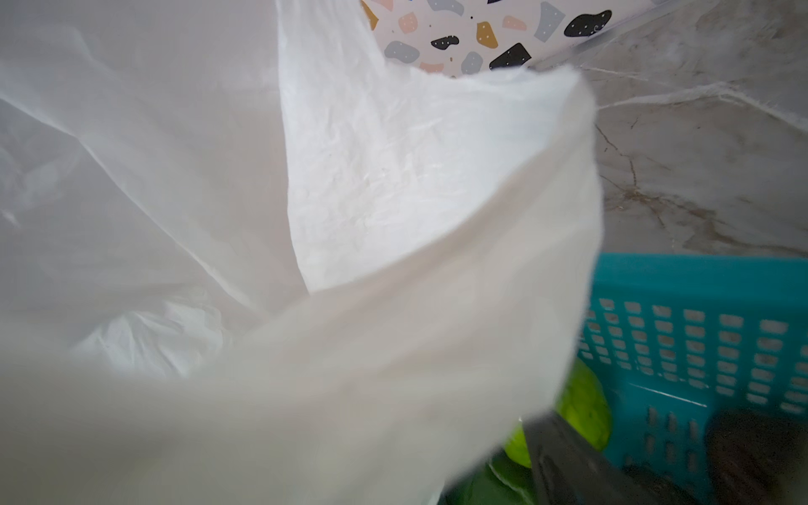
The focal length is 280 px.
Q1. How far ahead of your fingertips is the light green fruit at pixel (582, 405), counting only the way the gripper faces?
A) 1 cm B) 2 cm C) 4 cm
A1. C

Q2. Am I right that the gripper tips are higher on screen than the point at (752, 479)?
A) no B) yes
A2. B

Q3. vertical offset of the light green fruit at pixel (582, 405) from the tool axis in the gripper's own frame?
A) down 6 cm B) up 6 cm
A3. A

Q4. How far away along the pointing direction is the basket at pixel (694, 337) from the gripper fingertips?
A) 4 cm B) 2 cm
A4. A

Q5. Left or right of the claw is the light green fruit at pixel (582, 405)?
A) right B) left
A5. A

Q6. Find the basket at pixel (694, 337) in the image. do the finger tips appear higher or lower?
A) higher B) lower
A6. B

